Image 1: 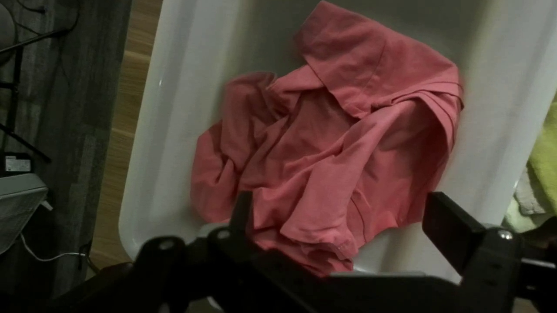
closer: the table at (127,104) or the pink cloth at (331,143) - the pink cloth
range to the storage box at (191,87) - 11.0 inches
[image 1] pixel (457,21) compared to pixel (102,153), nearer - pixel (457,21)
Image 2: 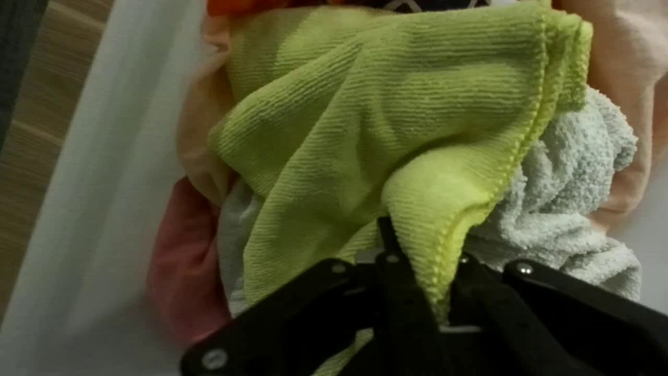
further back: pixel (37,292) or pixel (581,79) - pixel (37,292)
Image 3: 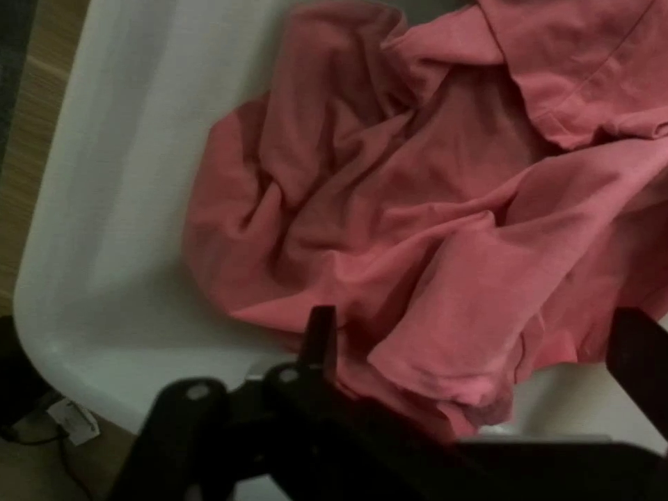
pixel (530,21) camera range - 8.1 inches
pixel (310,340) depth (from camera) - 5.3 inches
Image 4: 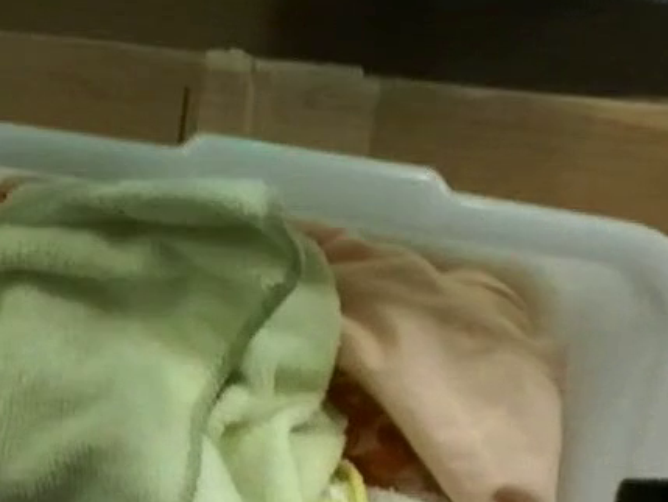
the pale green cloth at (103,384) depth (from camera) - 14.0 inches
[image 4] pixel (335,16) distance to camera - 28.0 inches
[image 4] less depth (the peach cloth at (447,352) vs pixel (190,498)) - pixel (190,498)
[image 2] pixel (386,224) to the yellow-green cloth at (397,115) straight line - 1.7 inches
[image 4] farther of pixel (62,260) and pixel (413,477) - pixel (413,477)
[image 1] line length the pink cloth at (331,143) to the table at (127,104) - 20.4 inches
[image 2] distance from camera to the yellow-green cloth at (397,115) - 5.7 inches
